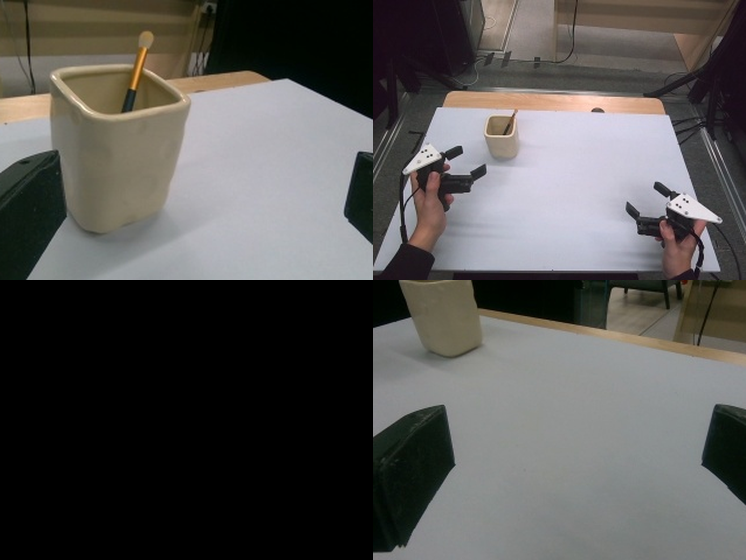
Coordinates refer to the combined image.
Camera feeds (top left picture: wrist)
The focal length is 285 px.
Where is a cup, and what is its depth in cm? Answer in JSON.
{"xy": [117, 150], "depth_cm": 17.5}
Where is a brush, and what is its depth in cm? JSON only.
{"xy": [138, 72], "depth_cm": 23.4}
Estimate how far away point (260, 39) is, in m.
1.345
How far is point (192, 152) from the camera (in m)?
0.349
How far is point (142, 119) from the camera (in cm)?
17.3
